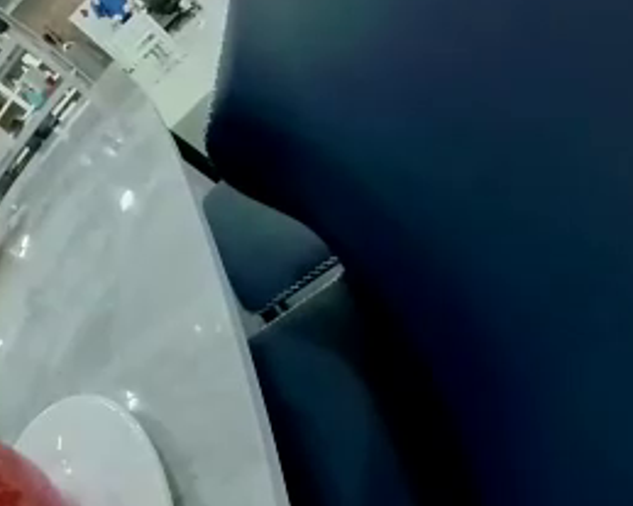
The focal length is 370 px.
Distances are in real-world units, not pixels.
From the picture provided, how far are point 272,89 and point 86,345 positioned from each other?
0.209m

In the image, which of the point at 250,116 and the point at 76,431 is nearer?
the point at 76,431

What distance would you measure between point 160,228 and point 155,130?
14.3 centimetres

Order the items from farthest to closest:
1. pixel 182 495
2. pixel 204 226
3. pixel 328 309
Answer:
1. pixel 328 309
2. pixel 204 226
3. pixel 182 495

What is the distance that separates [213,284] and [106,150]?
0.303 m

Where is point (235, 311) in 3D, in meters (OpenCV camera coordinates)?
(-0.031, 0.023, 0.146)

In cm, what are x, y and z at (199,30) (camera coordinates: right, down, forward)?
(-142.8, -332.2, 518.2)

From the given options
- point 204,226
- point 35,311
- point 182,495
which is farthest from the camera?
point 35,311

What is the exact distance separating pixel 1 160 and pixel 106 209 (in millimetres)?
2663

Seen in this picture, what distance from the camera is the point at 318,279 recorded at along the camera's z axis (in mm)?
573

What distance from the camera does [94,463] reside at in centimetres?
10.3

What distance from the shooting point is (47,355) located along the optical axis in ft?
0.620

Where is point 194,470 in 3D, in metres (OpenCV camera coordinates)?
(-0.036, 0.071, 0.103)

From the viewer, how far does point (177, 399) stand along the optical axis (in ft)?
0.409

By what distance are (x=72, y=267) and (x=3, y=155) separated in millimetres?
2671

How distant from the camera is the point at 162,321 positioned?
0.507 ft

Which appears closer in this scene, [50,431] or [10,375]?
[50,431]

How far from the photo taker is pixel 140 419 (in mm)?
125

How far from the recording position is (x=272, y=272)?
61.6 centimetres

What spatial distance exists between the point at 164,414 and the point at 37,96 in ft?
9.566

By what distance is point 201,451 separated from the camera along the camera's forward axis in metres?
0.107

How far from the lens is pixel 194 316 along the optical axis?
147 mm
